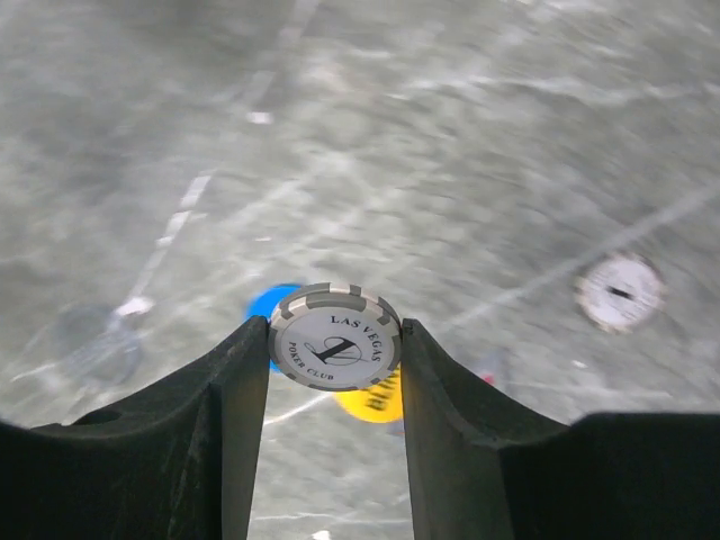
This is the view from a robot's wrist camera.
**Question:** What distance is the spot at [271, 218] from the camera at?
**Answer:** approximately 25.1 centimetres

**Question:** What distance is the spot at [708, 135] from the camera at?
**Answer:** approximately 21.5 centimetres

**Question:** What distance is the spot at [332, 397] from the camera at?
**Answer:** approximately 27.1 centimetres

